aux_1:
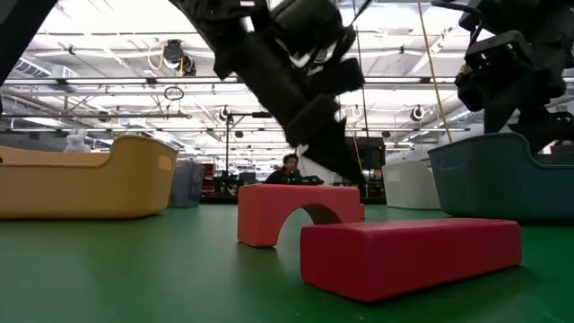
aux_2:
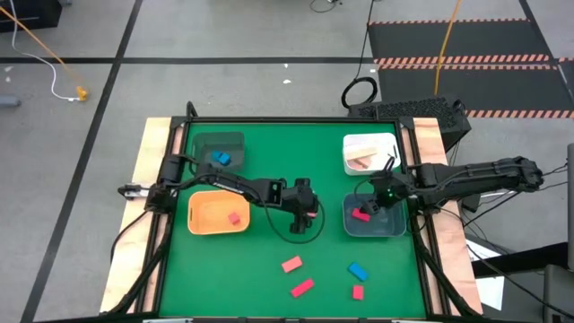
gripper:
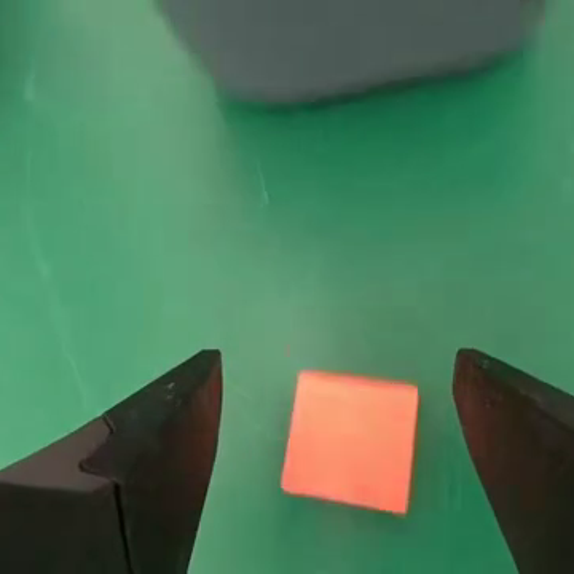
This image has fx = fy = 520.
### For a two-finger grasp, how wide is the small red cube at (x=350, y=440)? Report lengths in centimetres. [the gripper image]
2.9 centimetres

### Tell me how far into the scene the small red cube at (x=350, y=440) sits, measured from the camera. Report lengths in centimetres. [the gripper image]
12.1 centimetres

